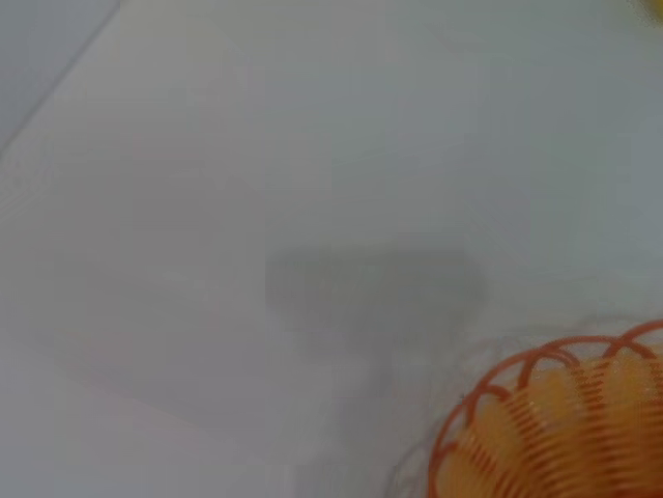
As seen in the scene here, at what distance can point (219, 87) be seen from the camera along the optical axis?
0.401m

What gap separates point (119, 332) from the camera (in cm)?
32.7

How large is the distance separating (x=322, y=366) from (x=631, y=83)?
23.4 cm

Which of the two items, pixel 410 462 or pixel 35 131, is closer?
pixel 410 462

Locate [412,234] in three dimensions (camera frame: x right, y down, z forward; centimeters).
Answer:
(4.6, -0.9, 32.9)

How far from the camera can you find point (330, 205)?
13.59 inches

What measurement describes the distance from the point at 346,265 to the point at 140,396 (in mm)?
120

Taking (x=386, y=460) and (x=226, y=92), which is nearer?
(x=386, y=460)

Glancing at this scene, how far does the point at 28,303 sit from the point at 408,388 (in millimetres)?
210

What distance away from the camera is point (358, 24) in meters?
0.409

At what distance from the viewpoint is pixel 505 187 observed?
1.098 ft

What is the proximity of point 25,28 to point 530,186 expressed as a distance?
0.310 meters

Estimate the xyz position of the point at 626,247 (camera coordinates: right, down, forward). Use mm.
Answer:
(146, -2, 308)

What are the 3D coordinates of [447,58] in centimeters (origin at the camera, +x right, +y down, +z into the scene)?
(7.4, -11.7, 38.4)

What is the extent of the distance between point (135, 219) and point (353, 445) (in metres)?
0.179

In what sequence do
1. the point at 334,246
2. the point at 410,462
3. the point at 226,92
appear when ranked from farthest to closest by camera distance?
the point at 226,92
the point at 334,246
the point at 410,462

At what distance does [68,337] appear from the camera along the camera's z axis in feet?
1.085

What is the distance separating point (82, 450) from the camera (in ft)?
0.984

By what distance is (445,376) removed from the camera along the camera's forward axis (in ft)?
0.952

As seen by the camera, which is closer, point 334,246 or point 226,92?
point 334,246

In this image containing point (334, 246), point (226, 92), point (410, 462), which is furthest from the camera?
point (226, 92)

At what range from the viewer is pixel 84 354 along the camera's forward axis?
324mm

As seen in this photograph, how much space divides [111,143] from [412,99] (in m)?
0.186
